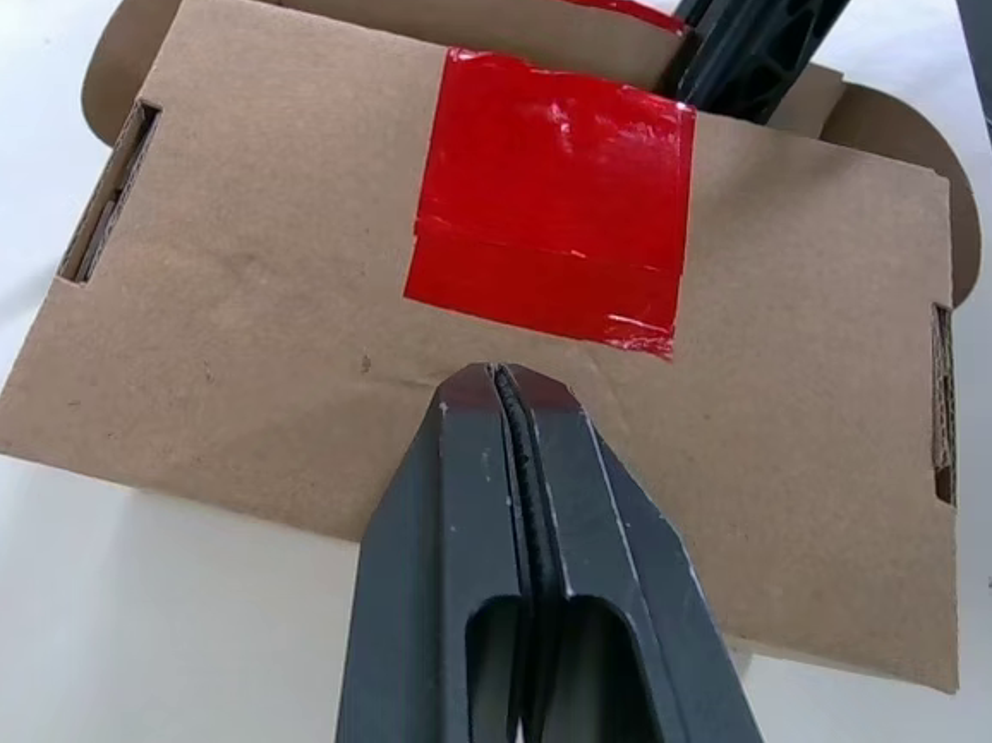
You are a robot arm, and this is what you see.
The width of the red tape at (553, 201) is 1.8 in.
Measured in 3D, the distance from the red tape at (553, 201) to the box at (230, 352) is 2.3 in.
The red tape at (553, 201) sits 4.5 in from the camera.
